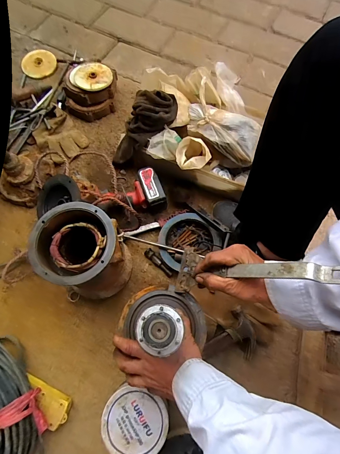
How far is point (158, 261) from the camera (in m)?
0.65
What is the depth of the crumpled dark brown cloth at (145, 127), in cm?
69.6
